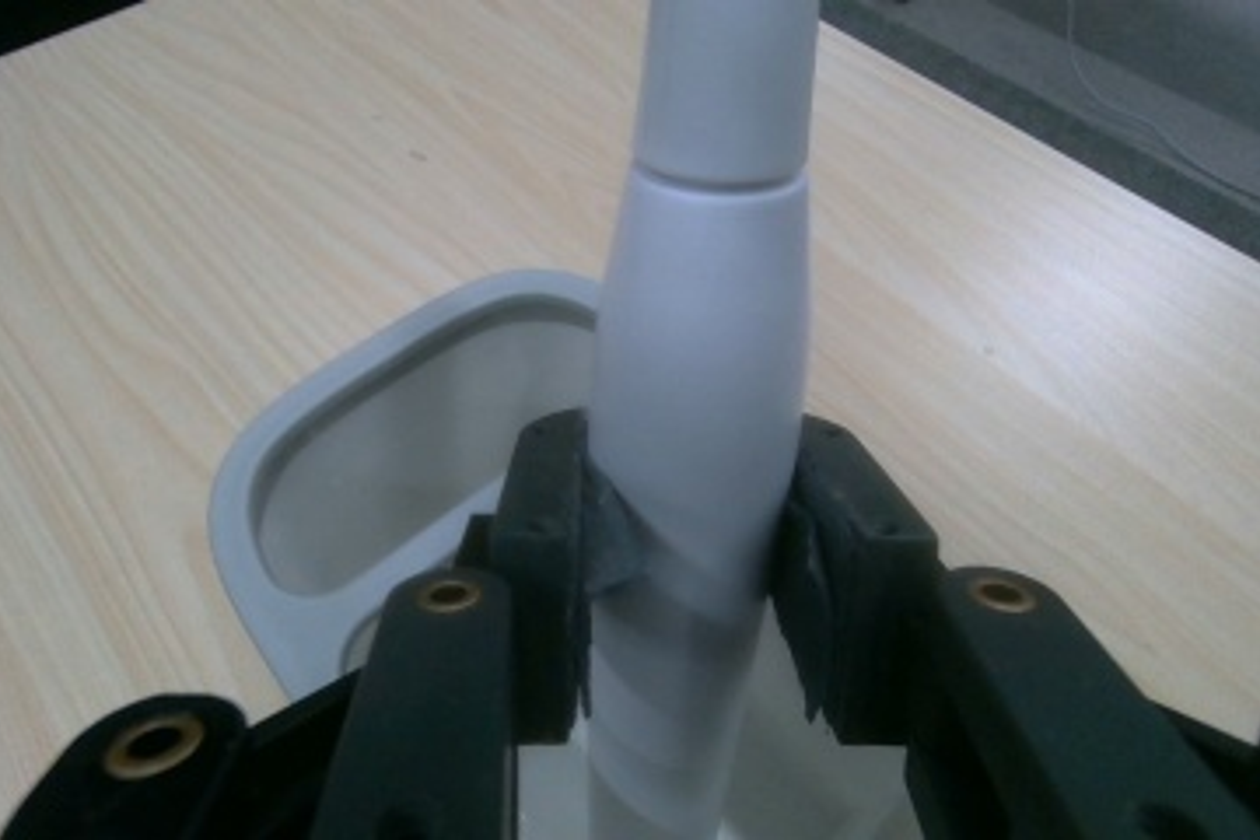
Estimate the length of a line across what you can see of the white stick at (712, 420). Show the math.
Actual size: about 2.3 cm
Endpoints: (589, 407), (795, 429)
Size in pixels = sqrt((795 - 589)^2 + (429 - 407)^2) = 207 px
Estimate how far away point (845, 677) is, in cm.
7.6
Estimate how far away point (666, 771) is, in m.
0.105
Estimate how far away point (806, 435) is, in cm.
9.5
